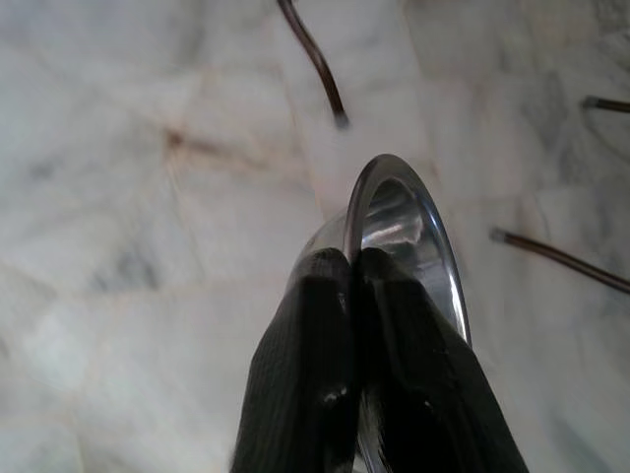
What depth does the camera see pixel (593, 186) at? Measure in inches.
About 33.9 in.

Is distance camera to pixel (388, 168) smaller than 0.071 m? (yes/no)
No.

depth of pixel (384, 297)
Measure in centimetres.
About 7.0 cm.

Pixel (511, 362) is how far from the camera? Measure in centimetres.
About 77.0 cm.

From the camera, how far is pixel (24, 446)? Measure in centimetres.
About 55.5 cm.

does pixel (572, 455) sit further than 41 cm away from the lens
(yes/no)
Yes.

